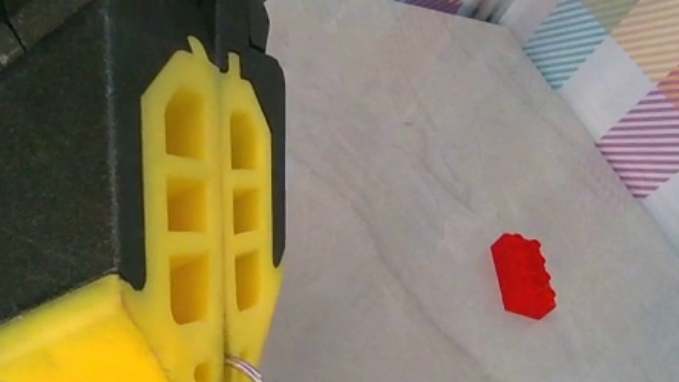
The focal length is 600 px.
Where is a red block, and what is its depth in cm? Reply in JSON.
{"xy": [521, 267], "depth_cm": 45.1}
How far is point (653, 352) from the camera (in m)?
0.477
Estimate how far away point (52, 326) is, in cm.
8.0
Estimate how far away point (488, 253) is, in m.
0.478
